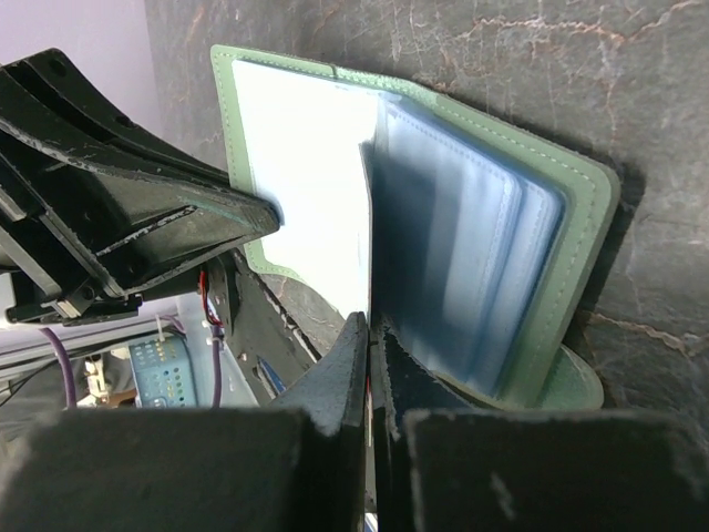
(1) Please tell me the depth of the surface at (519, 305) as seen from the camera. Give it in cm. No need to be exact.
Solution: Close to 11 cm.
(2) Please tell me the depth of the surface at (93, 400) as seen from the camera. Give it in cm. No need to be exact.
Solution: Close to 126 cm.
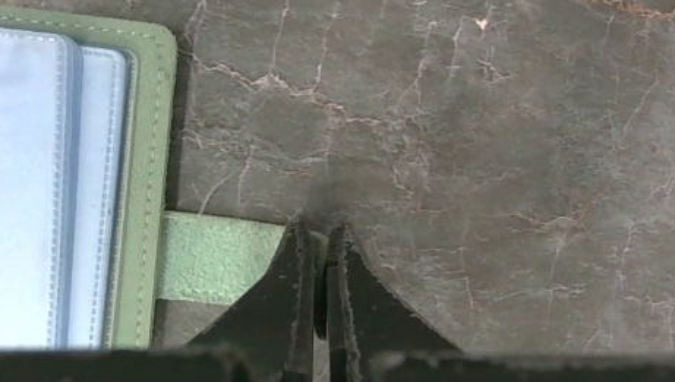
(3) Please tell me the depth of the surface at (314, 201) as seen from the camera. Give it in cm. No need to be exact.
Solution: Close to 16 cm.
(4) Please tell me the depth of the surface at (669, 106) as seen from the camera. Give it in cm. No need to be exact.
Solution: Close to 17 cm.
